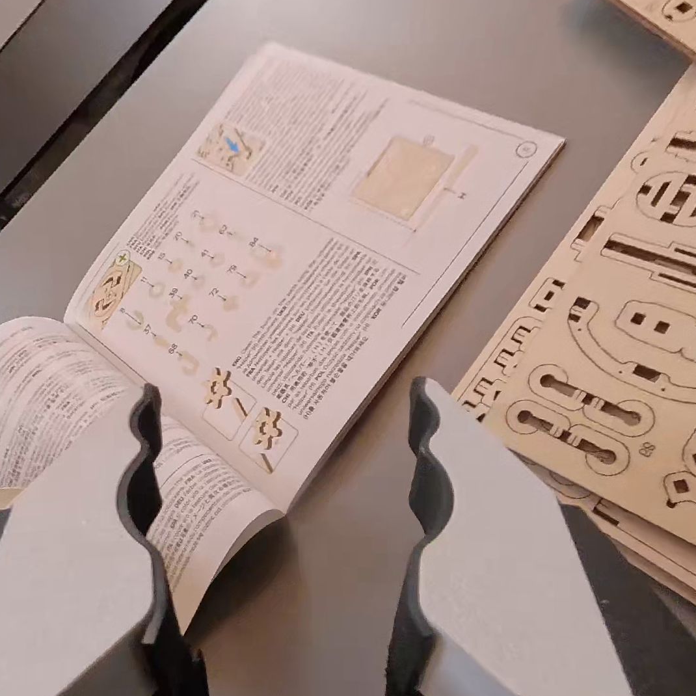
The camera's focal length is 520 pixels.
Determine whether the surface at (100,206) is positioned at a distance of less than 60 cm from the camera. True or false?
True.
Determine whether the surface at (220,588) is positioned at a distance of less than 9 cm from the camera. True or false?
False.
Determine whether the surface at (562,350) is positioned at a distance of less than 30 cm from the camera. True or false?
True.
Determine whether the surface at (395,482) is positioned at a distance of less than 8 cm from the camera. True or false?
False.
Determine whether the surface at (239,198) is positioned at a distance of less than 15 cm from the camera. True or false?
False.
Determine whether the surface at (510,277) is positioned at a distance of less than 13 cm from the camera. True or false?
False.
